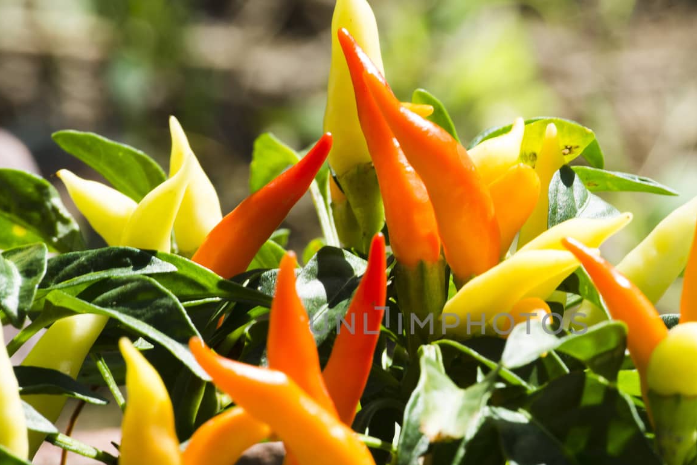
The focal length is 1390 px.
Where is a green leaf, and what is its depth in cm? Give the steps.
Location: (130, 312)
Opposite edges: (48, 297), (196, 330)
Size in pixels = sqrt((196 - 48)^2 + (330 - 297)^2) = 152 px
Actual size: about 2.9 cm
Depth = focal length * actual size / size in pixels = 1390 * 2.9 / 152 = 26.5 cm
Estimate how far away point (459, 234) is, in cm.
28.2
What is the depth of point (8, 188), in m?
0.344
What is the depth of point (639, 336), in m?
0.257
